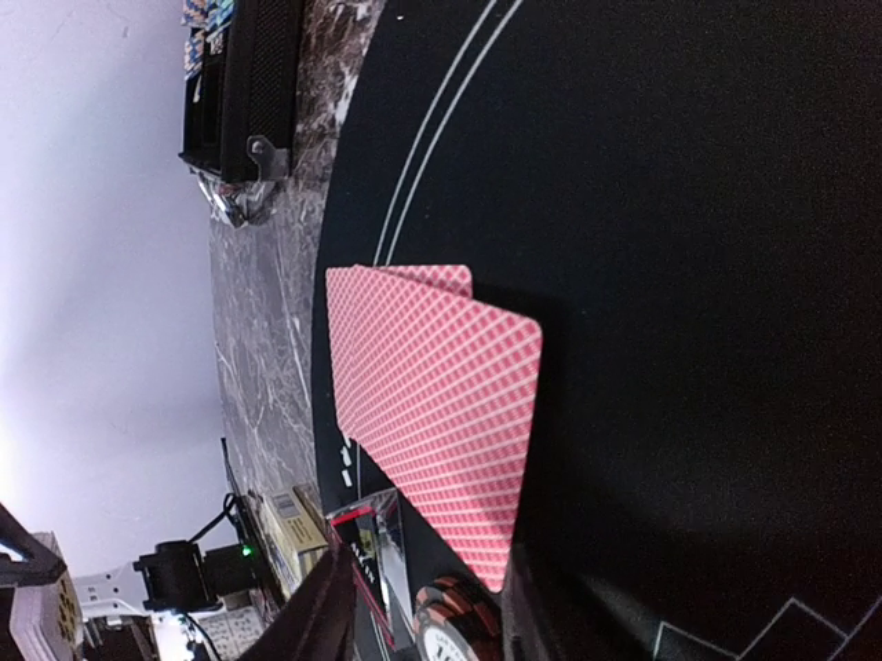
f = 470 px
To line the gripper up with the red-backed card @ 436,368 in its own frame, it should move 0.1 in right and 1.2 in up.
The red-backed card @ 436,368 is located 1.9 in from the end effector's fingertips.
